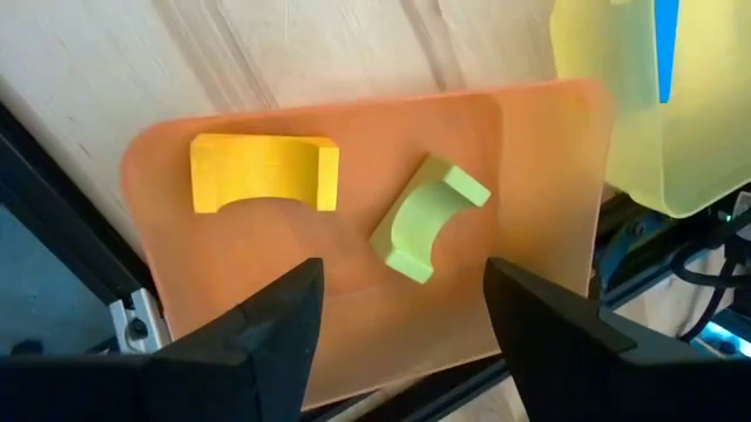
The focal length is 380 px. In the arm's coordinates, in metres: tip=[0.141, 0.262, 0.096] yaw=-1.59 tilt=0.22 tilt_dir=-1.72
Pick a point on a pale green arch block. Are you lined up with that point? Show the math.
Pale green arch block: pixel (425, 219)
Going straight down, the gripper lands at: (350, 172)
Offset right in the image ≈ 0.038 m
Offset up in the image ≈ -0.024 m
Image right, in the arm's axes = (cos(yaw), sin(yaw)) = (cos(-1.59), sin(-1.59)) = (-0.019, -1.000)
Image up, in the arm's axes = (-sin(yaw), cos(yaw)) = (1.000, -0.019)
Move = offset right × image right + offset up × image up = 0.038 × (-0.019, -1.000) + (-0.024) × (1.000, -0.019) = (-0.025, -0.038) m
Target = tip + move = (0.141, 0.262) + (-0.025, -0.038) = (0.116, 0.224) m
Distance to move = √((-0.025)² + (-0.038)²) = 0.045 m
Lined up (within 0.02 m)? 0.045 ≥ 0.02, so no
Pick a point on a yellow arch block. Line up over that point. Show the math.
Yellow arch block: pixel (264, 172)
Going straight down, the gripper lands at: (350, 172)
Offset right in the image ≈ -0.042 m
Offset up in the image ≈ 0.010 m
Image right, in the arm's axes = (cos(yaw), sin(yaw)) = (cos(-1.59), sin(-1.59)) = (-0.019, -1.000)
Image up, in the arm's axes = (-sin(yaw), cos(yaw)) = (1.000, -0.019)
Move = offset right × image right + offset up × image up = -0.042 × (-0.019, -1.000) + 0.010 × (1.000, -0.019) = (0.011, 0.042) m
Target = tip + move = (0.141, 0.262) + (0.011, 0.042) = (0.152, 0.304) m
Distance to move = √(0.011² + 0.042²) = 0.043 m
Lined up already (within 0.02 m)? 0.043 ≥ 0.02, so no
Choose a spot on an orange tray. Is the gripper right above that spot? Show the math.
Orange tray: pixel (211, 270)
Going straight down, the gripper lands at: (350, 172)
Offset right in the image ≈ -0.075 m
Offset up in the image ≈ -0.044 m
Image right, in the arm's axes = (cos(yaw), sin(yaw)) = (cos(-1.59), sin(-1.59)) = (-0.019, -1.000)
Image up, in the arm's axes = (-sin(yaw), cos(yaw)) = (1.000, -0.019)
Move = offset right × image right + offset up × image up = -0.075 × (-0.019, -1.000) + (-0.044) × (1.000, -0.019) = (-0.043, 0.076) m
Target = tip + move = (0.141, 0.262) + (-0.043, 0.076) = (0.098, 0.338) m
Distance to move = √((-0.043)² + 0.076²) = 0.087 m
Lined up (within 0.02 m)? 0.087 ≥ 0.02, so no
